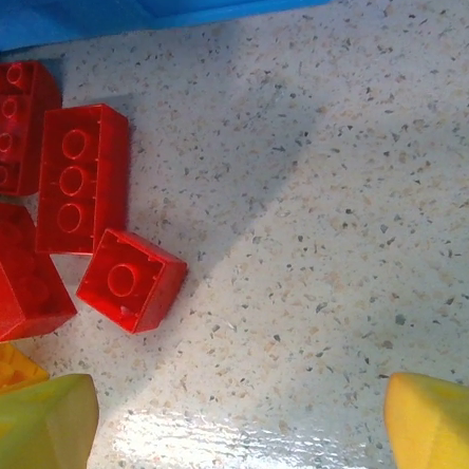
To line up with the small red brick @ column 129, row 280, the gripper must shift left.
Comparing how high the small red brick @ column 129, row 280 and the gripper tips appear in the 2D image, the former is higher.
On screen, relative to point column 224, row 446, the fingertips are higher.
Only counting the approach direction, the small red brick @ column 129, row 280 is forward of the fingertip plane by 7 centimeters.
